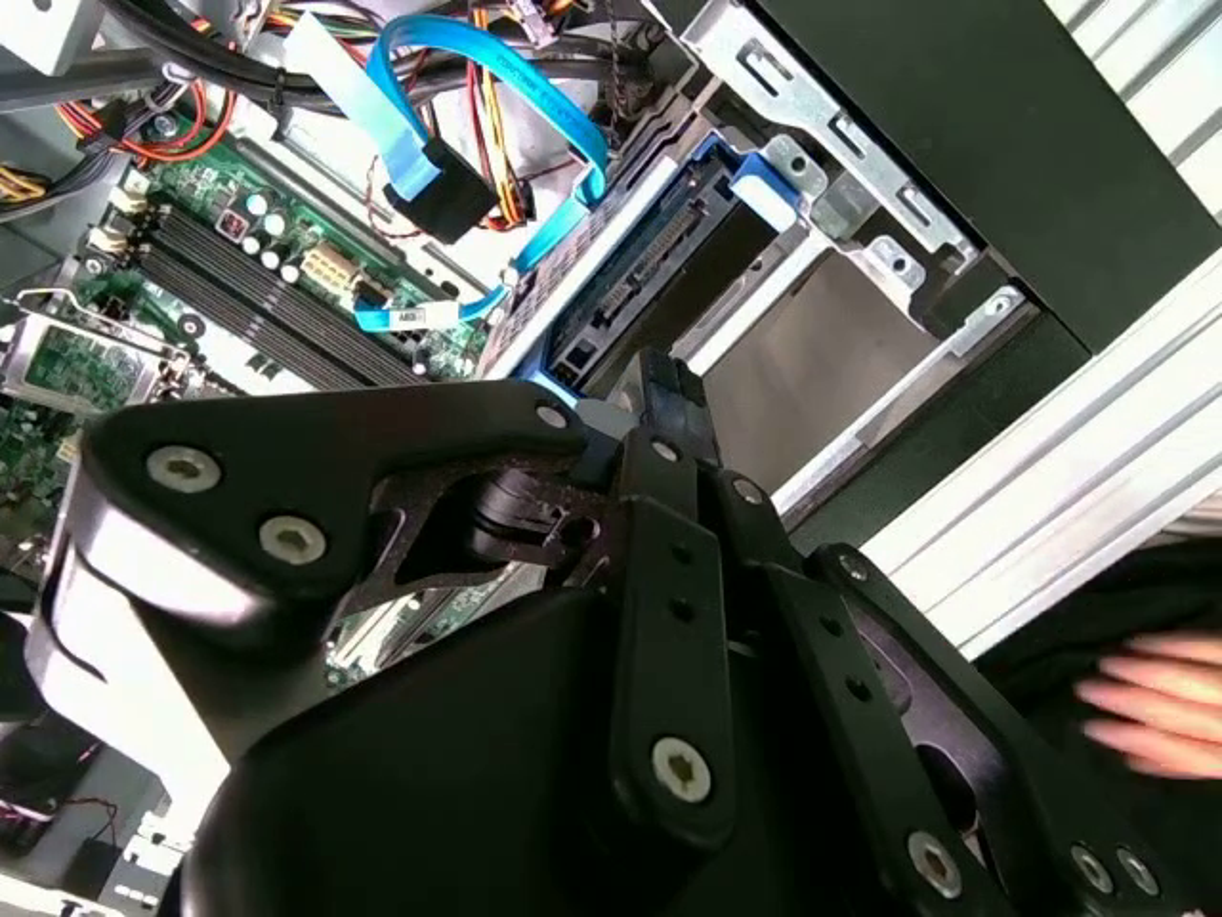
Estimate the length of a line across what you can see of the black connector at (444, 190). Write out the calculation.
Actual size ≈ 1.5 cm
Endpoints: (412, 225), (470, 164)
Size in pixels = √((470 - 412)² + (225 - 164)²) = 84 px
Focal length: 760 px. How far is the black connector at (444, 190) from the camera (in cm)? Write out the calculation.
Distance from the camera = focal length × actual size / size in pixels = 760 × 1.5 / 84 = 13.6 cm
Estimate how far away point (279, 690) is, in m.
0.07
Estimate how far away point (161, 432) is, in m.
0.07
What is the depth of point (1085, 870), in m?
0.08
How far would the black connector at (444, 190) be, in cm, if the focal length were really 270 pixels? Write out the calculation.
Distance from the camera = focal length × actual size / size in pixels = 270 × 1.5 / 84 = 4.8 cm
